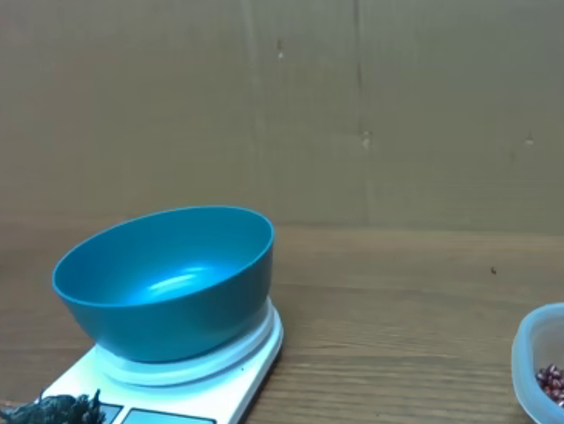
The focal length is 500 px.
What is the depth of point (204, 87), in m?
0.643
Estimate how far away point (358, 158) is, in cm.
62.3
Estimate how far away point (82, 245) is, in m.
0.408
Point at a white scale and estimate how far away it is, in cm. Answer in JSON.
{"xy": [174, 404], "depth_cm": 34.3}
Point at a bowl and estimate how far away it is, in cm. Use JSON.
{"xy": [161, 282], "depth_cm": 45.4}
